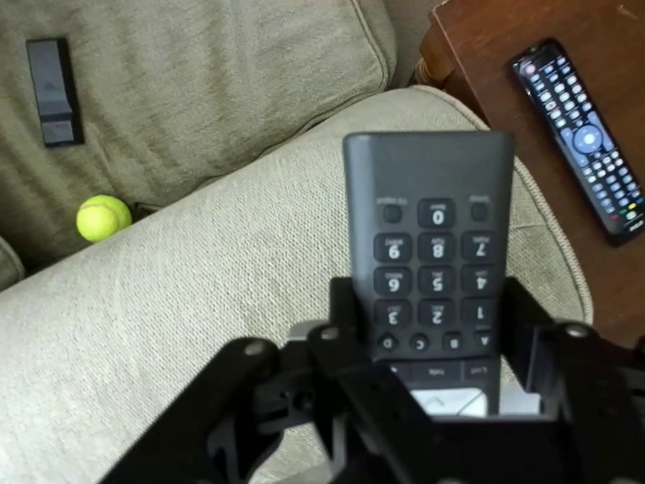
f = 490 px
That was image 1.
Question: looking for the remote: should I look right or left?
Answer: right

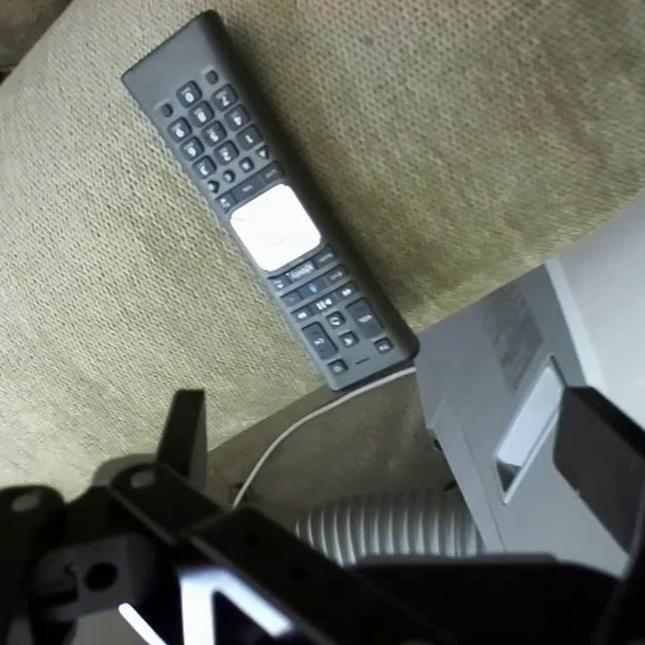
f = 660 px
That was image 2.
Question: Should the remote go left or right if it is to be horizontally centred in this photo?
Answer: right

